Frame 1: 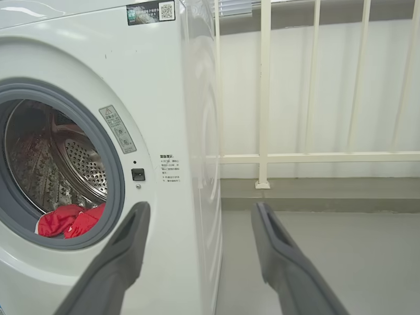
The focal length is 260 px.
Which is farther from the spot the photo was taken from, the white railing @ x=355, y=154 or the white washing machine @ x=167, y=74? The farther one is the white railing.
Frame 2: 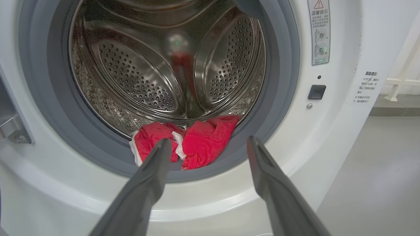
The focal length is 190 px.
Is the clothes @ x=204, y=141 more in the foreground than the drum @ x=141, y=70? Yes.
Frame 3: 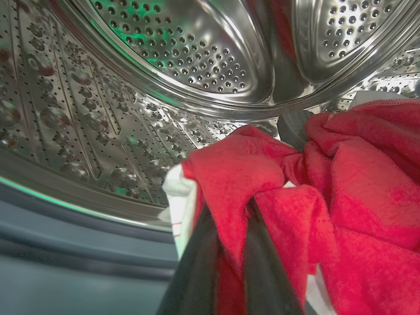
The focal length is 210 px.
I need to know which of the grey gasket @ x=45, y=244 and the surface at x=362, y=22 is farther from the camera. It's the surface at x=362, y=22.
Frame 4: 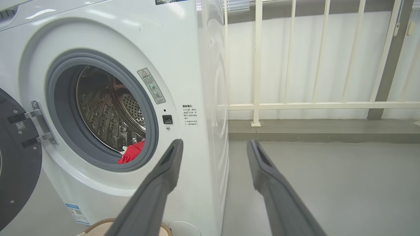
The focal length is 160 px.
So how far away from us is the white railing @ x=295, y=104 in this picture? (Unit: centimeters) About 123.6 cm from the camera.
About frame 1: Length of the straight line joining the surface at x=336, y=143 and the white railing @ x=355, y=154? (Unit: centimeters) ~11.0 cm
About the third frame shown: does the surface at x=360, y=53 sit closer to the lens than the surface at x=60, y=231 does No.
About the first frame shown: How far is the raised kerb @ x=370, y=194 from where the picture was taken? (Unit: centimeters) Roughly 126.4 cm from the viewpoint.
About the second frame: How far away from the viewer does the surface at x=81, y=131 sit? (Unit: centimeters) About 26.4 cm from the camera.
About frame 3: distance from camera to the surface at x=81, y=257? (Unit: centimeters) Roughly 12.9 cm from the viewpoint.
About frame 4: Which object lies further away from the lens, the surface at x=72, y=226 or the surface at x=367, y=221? The surface at x=72, y=226, by depth.
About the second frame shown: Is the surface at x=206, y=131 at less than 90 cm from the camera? Yes.
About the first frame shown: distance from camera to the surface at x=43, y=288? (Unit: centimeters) About 52.9 cm from the camera.
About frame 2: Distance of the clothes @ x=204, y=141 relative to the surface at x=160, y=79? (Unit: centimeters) About 35.8 cm, straight-line.
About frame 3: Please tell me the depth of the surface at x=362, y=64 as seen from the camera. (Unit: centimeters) Somewhere near 29.2 cm.
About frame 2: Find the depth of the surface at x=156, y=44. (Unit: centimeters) I'd say 56.8 cm.
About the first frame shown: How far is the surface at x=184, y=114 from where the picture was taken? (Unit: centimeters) Estimated at 39.1 cm.
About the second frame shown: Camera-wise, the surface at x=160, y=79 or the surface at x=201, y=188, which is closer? The nearer one is the surface at x=201, y=188.
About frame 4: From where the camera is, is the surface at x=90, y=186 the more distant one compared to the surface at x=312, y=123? No.
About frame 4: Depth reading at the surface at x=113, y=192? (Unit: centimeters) Somewhere near 52.3 cm.
